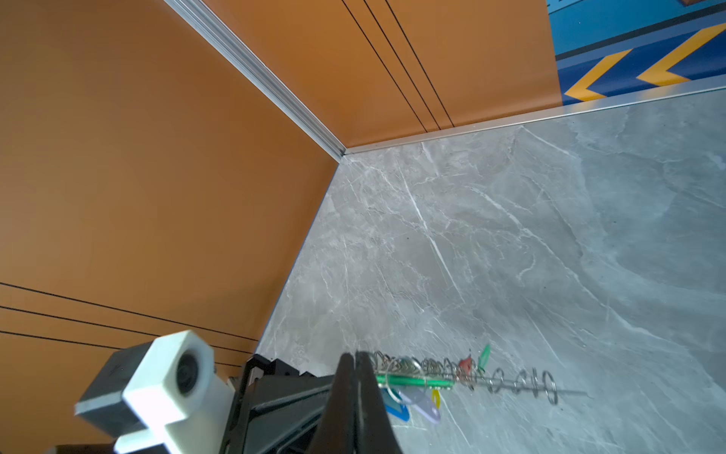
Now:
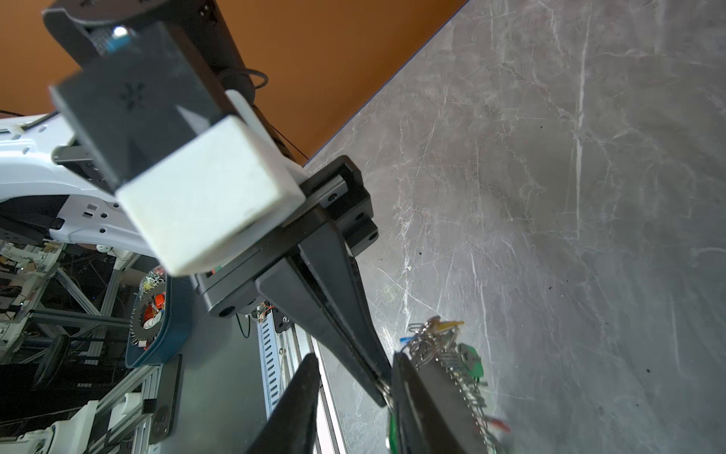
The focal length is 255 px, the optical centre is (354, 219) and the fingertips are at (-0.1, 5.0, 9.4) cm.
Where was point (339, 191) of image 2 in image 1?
[258, 375]
